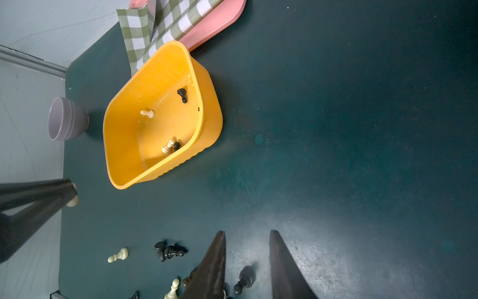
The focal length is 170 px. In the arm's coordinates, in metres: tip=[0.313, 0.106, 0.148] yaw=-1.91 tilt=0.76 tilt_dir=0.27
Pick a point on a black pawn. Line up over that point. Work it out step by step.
Black pawn: at (246, 275)
Going straight down, the gripper lands at: (294, 203)
Gap right in the image: about -0.067 m
Gap up in the image: about -0.097 m
Image right, in the arm's axes = (cos(yaw), sin(yaw)) = (cos(-1.91), sin(-1.91)) = (-0.333, -0.943)
Image up, in the arm's axes = (-sin(yaw), cos(yaw)) = (0.943, -0.333)
Move = gap right * image right + gap up * image up = -0.067 * (-0.333, -0.943) + (-0.097) * (0.943, -0.333) = (-0.069, 0.095) m
New position = tip + move = (0.313, 0.106) + (-0.069, 0.095) = (0.244, 0.201) m
Distance to move = sqrt((-0.069)^2 + 0.095^2) = 0.117 m
Lined up before the move (within 0.02 m)? 0.117 >= 0.02, so no
